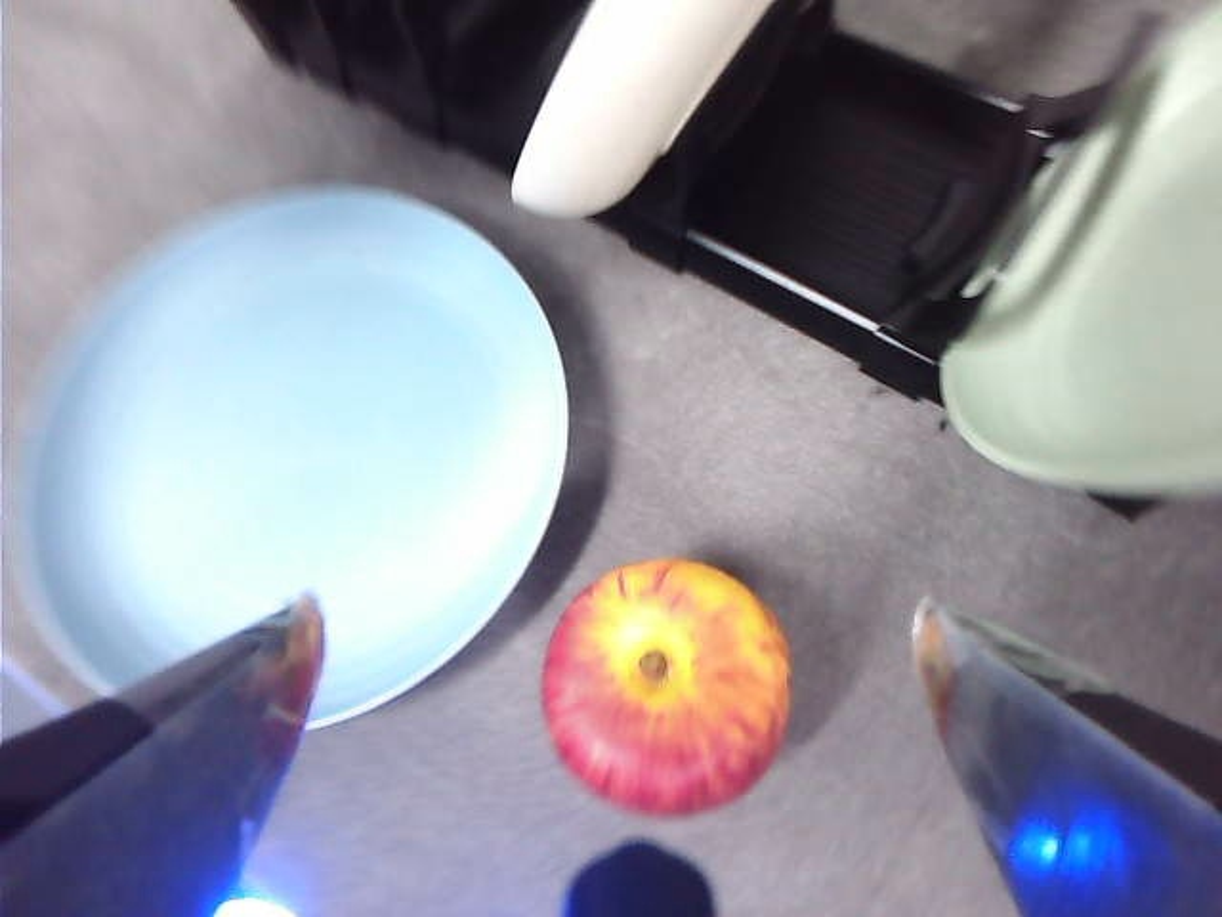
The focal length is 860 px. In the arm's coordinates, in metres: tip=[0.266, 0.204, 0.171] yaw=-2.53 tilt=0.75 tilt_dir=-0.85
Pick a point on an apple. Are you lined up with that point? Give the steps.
Apple: pixel (663, 686)
Spot straight below the gripper: (659, 691)
Error right in the image ≈ 0.001 m
Error up in the image ≈ 0.002 m
Image right, in the arm's axes = (cos(yaw), sin(yaw)) = (cos(-2.53), sin(-2.53)) = (-0.819, -0.574)
Image up, in the arm's axes = (-sin(yaw), cos(yaw)) = (0.574, -0.819)
Move = error right × image right + error up × image up = 0.001 × (-0.819, -0.574) + 0.002 × (0.574, -0.819) = (0.000, -0.002) m
Goal = tip + move = (0.266, 0.204) + (0.000, -0.002) = (0.266, 0.202) m
Length of the move = √(0.000² + (-0.002)²) = 0.002 m
Lined up (within 0.02 m)? 0.002 < 0.02, so yes
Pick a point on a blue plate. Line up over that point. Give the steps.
Blue plate: pixel (285, 449)
Spot straight below the gripper: (659, 691)
Error right in the image ≈ -0.141 m
Error up in the image ≈ 0.094 m
Image right, in the arm's axes = (cos(yaw), sin(yaw)) = (cos(-2.53), sin(-2.53)) = (-0.819, -0.574)
Image up, in the arm's axes = (-sin(yaw), cos(yaw)) = (0.574, -0.819)
Move = error right × image right + error up × image up = -0.141 × (-0.819, -0.574) + 0.094 × (0.574, -0.819) = (0.169, 0.004) m
Goal = tip + move = (0.266, 0.204) + (0.169, 0.004) = (0.435, 0.208) m
Length of the move = √(0.169² + 0.004²) = 0.169 m
Lined up before moving (within 0.02 m)? 0.169 ≥ 0.02, so no
